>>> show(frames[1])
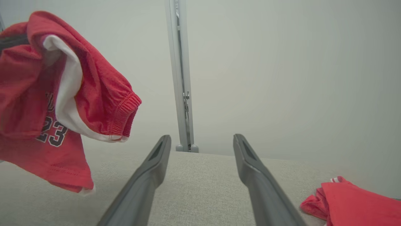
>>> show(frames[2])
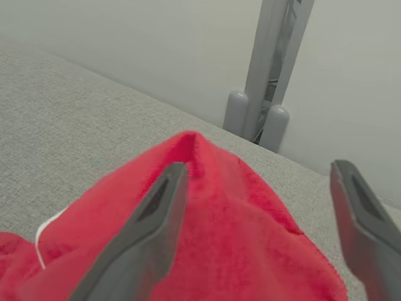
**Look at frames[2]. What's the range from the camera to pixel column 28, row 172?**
about 27.7 centimetres

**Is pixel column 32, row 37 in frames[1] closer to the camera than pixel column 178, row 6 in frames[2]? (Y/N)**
Y

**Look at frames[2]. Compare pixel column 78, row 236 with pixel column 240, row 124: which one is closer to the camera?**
pixel column 78, row 236

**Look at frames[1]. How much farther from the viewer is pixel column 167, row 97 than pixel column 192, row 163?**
about 29.6 centimetres

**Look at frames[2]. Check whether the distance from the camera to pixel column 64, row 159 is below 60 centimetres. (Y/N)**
Y

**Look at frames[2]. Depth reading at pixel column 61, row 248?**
about 14.1 centimetres

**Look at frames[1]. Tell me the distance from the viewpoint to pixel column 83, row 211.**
about 26.2 centimetres

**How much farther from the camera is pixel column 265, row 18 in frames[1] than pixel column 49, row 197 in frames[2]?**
24.9 centimetres

